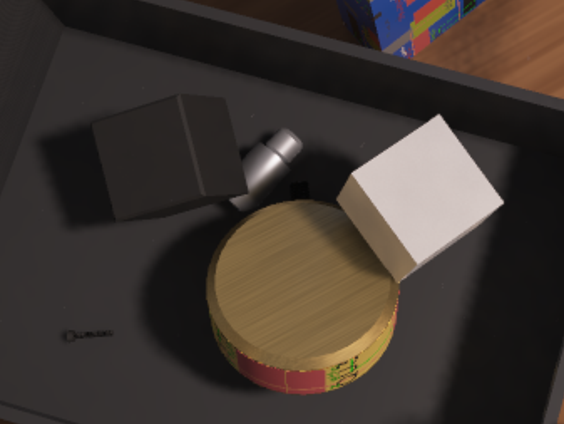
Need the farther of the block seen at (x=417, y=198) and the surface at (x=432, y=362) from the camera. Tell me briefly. The surface at (x=432, y=362) lies farther out.
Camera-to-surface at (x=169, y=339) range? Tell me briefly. It's 62.0 centimeters away.
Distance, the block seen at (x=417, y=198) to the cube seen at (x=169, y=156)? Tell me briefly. About 12.0 centimeters, straight-line.
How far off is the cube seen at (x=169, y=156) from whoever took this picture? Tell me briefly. Around 57.1 centimeters.
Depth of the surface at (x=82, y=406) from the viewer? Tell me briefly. 61.9 centimeters.
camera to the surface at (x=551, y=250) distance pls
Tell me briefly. 59.9 centimeters, roughly.
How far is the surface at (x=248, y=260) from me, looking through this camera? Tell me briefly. The camera is 56.0 centimeters from the surface at (x=248, y=260).
